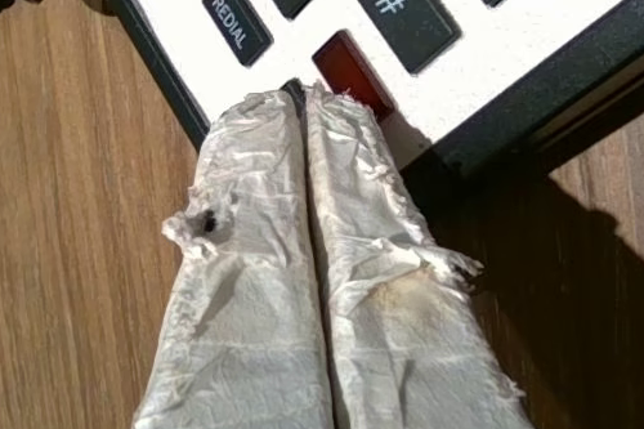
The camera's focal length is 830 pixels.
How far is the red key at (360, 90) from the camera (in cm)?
13.1
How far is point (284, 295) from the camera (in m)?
0.087
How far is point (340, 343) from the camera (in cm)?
8.5
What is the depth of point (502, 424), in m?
0.080
